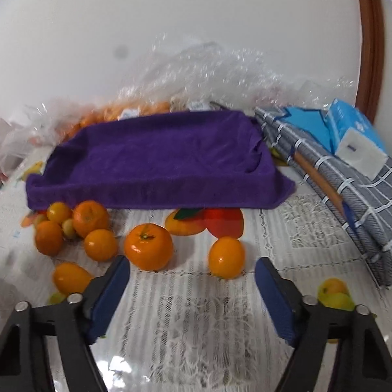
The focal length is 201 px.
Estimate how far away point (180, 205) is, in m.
0.22
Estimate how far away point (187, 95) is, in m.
0.40
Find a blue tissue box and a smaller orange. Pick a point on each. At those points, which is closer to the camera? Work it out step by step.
Blue tissue box: pixel (353, 132), depth ~ 19.5 cm
Smaller orange: pixel (227, 256), depth ~ 15.4 cm
Depths: 15.4 < 19.5
Closer to the camera: smaller orange
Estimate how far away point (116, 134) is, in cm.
36.2
